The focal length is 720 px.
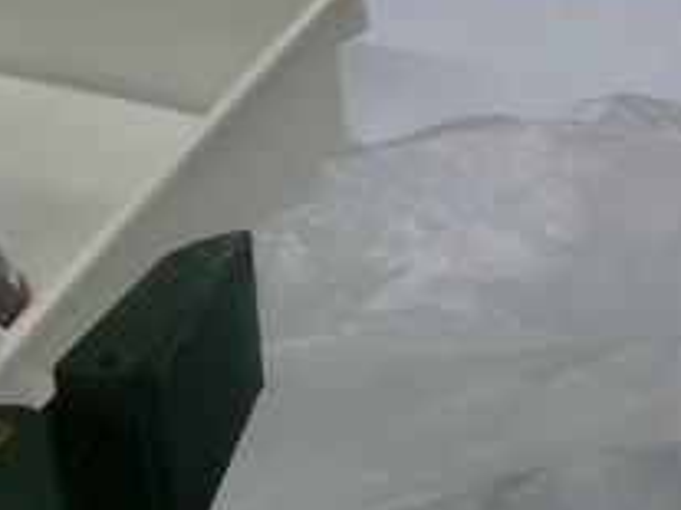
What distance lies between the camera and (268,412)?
0.237 metres

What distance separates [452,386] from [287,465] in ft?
0.181

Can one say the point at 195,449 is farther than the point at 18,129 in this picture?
No

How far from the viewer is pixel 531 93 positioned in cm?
31.8

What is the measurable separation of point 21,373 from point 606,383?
0.155 meters

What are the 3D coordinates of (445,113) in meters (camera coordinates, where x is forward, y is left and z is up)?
(0.322, -0.048, 0.064)

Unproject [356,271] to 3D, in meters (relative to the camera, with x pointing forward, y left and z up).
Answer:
(0.256, -0.007, -0.006)

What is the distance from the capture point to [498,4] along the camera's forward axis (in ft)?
1.217

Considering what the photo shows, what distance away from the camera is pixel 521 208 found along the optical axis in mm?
255

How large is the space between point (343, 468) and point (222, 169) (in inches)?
3.81

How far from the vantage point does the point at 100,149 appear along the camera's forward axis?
35.3cm

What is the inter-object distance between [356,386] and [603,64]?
19.7 cm

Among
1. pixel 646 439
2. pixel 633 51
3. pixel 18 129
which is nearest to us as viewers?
pixel 646 439

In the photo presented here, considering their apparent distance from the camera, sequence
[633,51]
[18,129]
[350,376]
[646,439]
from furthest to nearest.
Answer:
[18,129], [633,51], [350,376], [646,439]

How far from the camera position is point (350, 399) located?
232mm

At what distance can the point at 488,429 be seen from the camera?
20.8 centimetres

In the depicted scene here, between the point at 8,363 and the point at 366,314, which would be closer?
the point at 8,363

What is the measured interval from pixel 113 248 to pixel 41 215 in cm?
15.7

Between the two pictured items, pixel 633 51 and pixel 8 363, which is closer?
pixel 8 363

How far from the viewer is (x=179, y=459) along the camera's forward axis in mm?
74

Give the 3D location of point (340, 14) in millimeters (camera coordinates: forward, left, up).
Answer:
(258, -1, 86)

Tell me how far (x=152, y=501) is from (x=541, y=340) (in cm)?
17.9

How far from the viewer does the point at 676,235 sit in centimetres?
24.0
